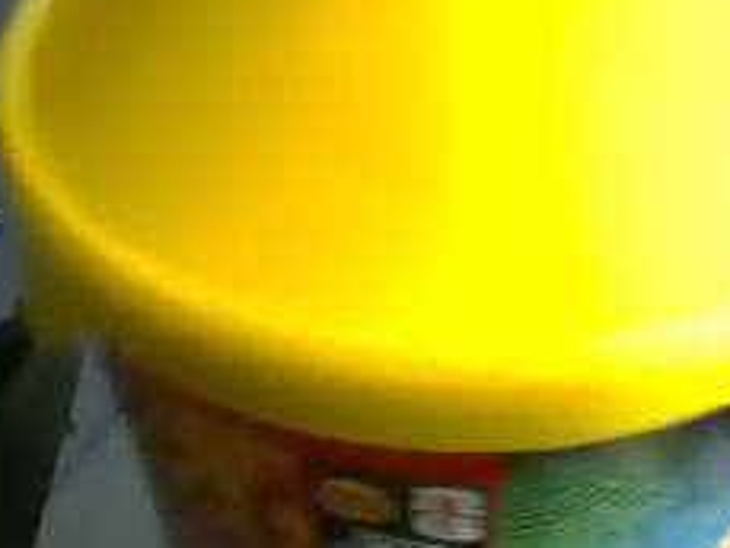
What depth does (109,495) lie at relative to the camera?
30.3 cm

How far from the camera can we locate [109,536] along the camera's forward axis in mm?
292

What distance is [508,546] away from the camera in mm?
74

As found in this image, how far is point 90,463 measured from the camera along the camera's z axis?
313 millimetres

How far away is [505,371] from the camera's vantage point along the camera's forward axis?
0.062 m

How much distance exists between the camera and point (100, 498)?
0.302m

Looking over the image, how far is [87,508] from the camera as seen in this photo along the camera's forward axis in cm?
29.9
